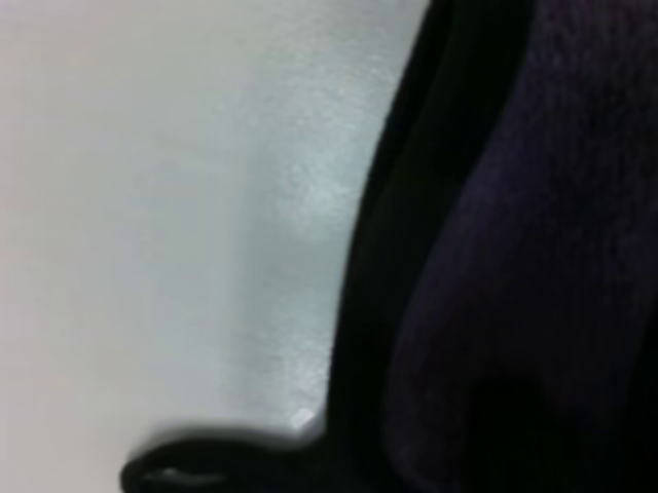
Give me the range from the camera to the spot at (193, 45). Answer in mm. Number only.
116
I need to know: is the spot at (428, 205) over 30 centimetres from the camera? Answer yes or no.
No.
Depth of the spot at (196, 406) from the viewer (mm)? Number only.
142
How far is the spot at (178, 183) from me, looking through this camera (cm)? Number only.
12.4
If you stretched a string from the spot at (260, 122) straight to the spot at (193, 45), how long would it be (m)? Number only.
0.018
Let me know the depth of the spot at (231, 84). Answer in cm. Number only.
11.7
